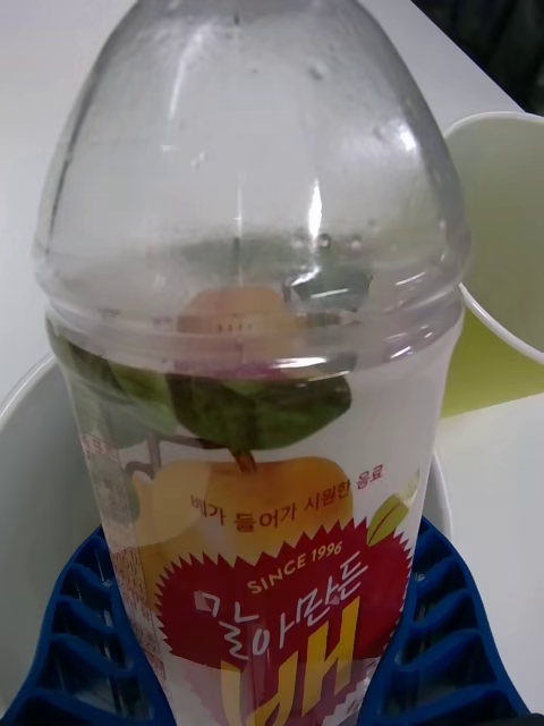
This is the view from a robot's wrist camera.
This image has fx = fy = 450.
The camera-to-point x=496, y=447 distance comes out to 48.5 centimetres.
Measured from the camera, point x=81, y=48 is 56.4 centimetres away.
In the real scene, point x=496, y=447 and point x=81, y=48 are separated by 70.1 centimetres, point to point.
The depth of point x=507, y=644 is 41.3 centimetres.
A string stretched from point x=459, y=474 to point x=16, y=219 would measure 52.2 centimetres.
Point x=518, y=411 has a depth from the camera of 50.6 centimetres.
